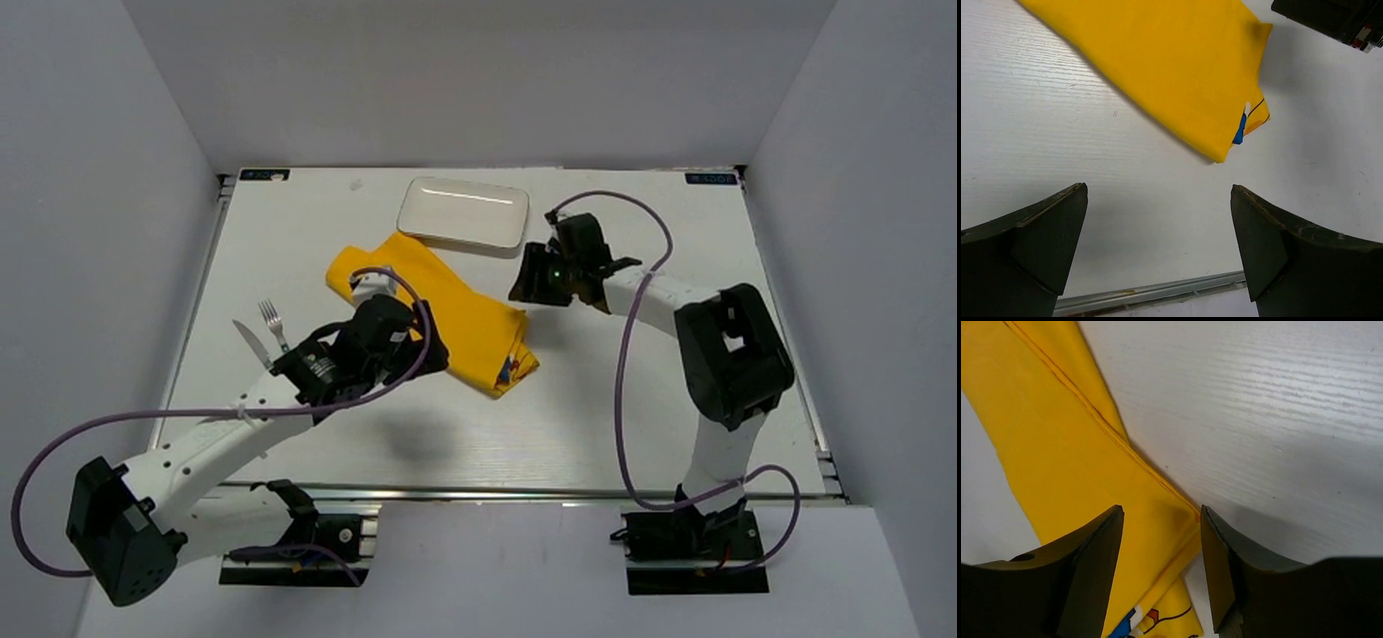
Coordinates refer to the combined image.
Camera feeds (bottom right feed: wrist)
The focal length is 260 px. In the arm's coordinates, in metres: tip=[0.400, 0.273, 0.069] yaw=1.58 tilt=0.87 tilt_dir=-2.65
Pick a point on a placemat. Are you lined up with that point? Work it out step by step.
Placemat: pixel (1040, 453)
Spot straight below the gripper: (1192, 499)
Error right in the picture ~ -0.162 m
Error up in the picture ~ 0.030 m
Picture right, in the arm's axes = (cos(yaw), sin(yaw)) = (cos(1.58), sin(1.58)) = (-0.009, 1.000)
Picture up, in the arm's axes = (-sin(yaw), cos(yaw)) = (-1.000, -0.009)
Move = error right * picture right + error up * picture up = -0.162 * (-0.009, 1.000) + 0.030 * (-1.000, -0.009) = (-0.029, -0.162) m
Target = tip + move = (0.400, 0.273) + (-0.029, -0.162) = (0.371, 0.111) m
Distance to move = sqrt((-0.029)**2 + (-0.162)**2) = 0.165 m
Lined up (within 0.02 m)? 0.165 >= 0.02, so no
